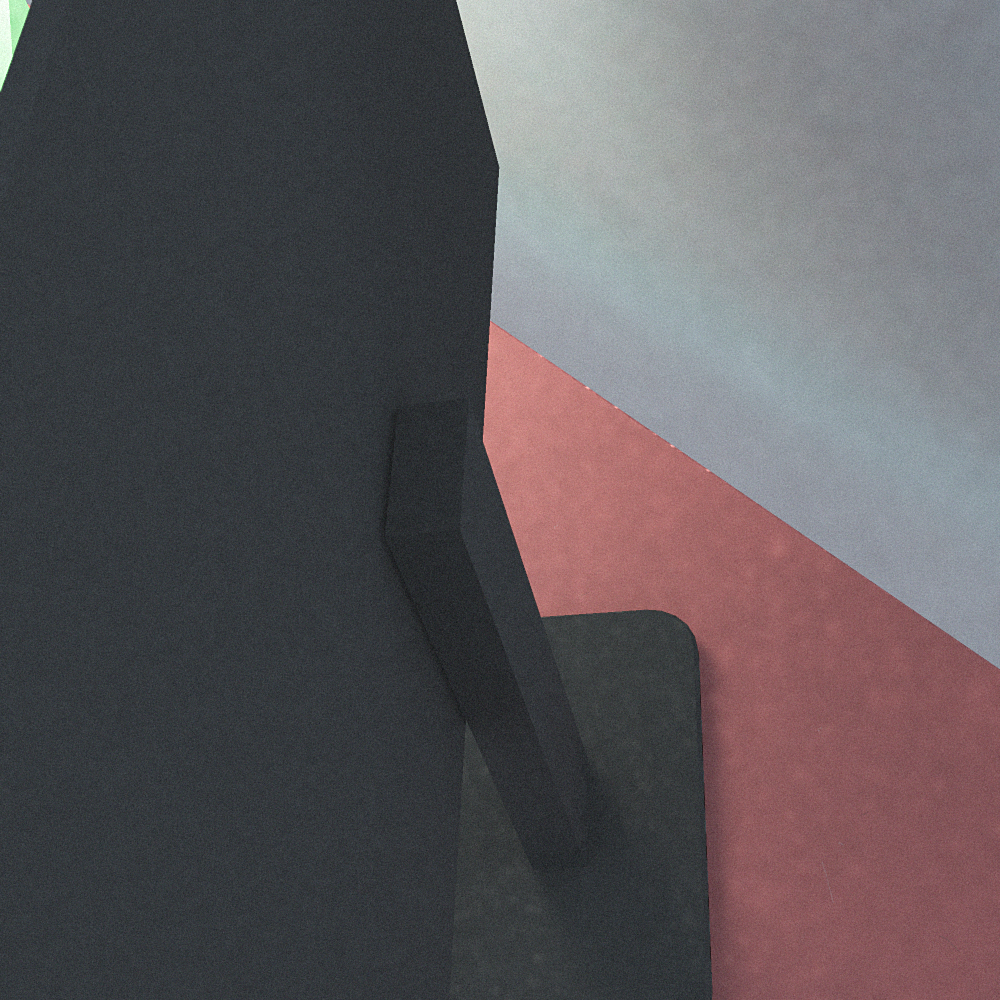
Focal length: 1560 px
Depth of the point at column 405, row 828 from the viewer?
Approximately 50.7 cm.

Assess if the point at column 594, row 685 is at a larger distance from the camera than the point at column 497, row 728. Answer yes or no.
yes

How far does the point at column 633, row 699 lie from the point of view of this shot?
The camera is 76.0 cm from the point at column 633, row 699.

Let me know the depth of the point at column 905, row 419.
I'd say 82.5 cm.

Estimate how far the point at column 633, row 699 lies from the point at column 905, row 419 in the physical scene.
~21.5 cm

